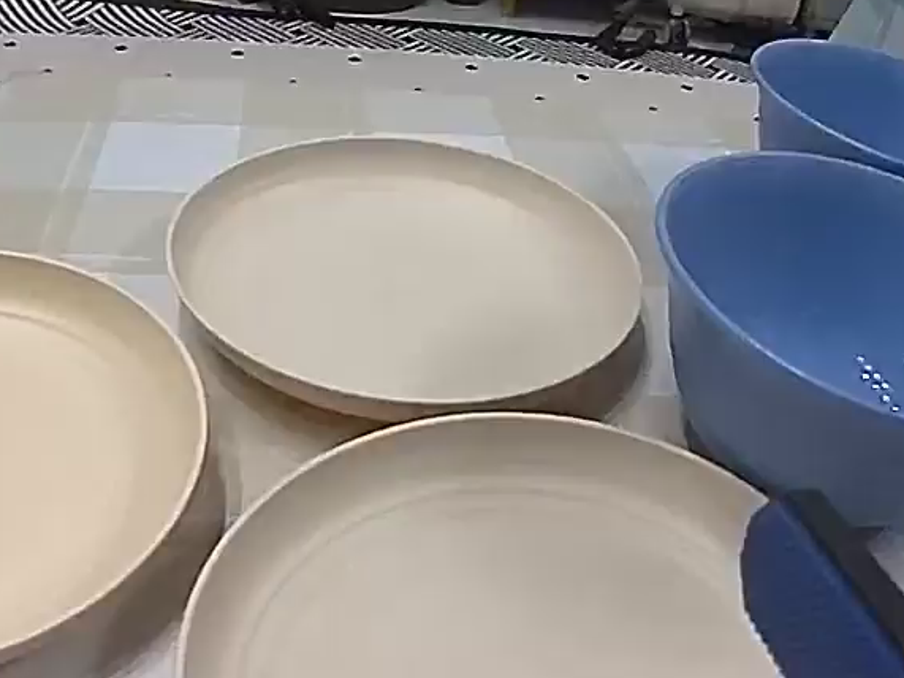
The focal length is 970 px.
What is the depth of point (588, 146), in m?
0.547
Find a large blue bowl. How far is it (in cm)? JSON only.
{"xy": [841, 102], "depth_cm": 49.3}
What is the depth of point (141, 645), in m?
0.253
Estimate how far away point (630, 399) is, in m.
0.358
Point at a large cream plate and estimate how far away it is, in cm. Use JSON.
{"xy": [376, 273], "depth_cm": 42.2}
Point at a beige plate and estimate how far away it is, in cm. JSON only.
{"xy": [7, 395], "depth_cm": 33.5}
